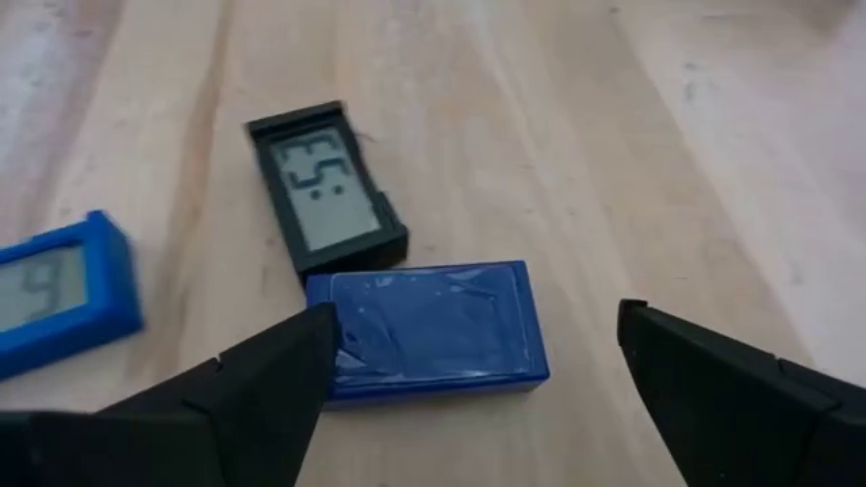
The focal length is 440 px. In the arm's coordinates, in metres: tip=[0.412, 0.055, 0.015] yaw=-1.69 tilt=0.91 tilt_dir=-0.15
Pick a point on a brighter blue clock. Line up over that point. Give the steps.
Brighter blue clock: at (61, 290)
Going straight down, the gripper lands at: (474, 328)
Error right in the picture ~ -0.109 m
Error up in the picture ~ 0.008 m
Picture right, in the arm's axes = (cos(yaw), sin(yaw)) = (cos(-1.69), sin(-1.69)) = (-0.119, -0.993)
Picture up, in the arm's axes = (-sin(yaw), cos(yaw)) = (0.993, -0.119)
Move = error right * picture right + error up * picture up = -0.109 * (-0.119, -0.993) + 0.008 * (0.993, -0.119) = (0.021, 0.107) m
New position = tip + move = (0.412, 0.055) + (0.021, 0.107) = (0.433, 0.162) m
Distance to move = sqrt(0.021**2 + 0.107**2) = 0.109 m
Already lined up (within 0.02 m)? 0.109 >= 0.02, so no
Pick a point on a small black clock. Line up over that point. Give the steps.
Small black clock: at (326, 186)
Going straight down, the gripper lands at: (474, 328)
Error right in the picture ~ -0.044 m
Error up in the picture ~ 0.046 m
Picture right, in the arm's axes = (cos(yaw), sin(yaw)) = (cos(-1.69), sin(-1.69)) = (-0.119, -0.993)
Picture up, in the arm's axes = (-sin(yaw), cos(yaw)) = (0.993, -0.119)
Move = error right * picture right + error up * picture up = -0.044 * (-0.119, -0.993) + 0.046 * (0.993, -0.119) = (0.051, 0.038) m
New position = tip + move = (0.412, 0.055) + (0.051, 0.038) = (0.463, 0.093) m
Distance to move = sqrt(0.051**2 + 0.038**2) = 0.064 m
Already lined up (within 0.02 m)? 0.064 >= 0.02, so no
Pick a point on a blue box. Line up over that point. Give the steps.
Blue box: at (430, 329)
Going straight down, the gripper lands at: (474, 328)
Error right in the picture ~ -0.011 m
Error up in the picture ~ 0.000 m
Picture right, in the arm's axes = (cos(yaw), sin(yaw)) = (cos(-1.69), sin(-1.69)) = (-0.119, -0.993)
Picture up, in the arm's axes = (-sin(yaw), cos(yaw)) = (0.993, -0.119)
Move = error right * picture right + error up * picture up = -0.011 * (-0.119, -0.993) + 0.000 * (0.993, -0.119) = (0.001, 0.011) m
New position = tip + move = (0.412, 0.055) + (0.001, 0.011) = (0.413, 0.066) m
Distance to move = sqrt(0.001**2 + 0.011**2) = 0.011 m
Already lined up (within 0.02 m)? 0.011 < 0.02, so yes
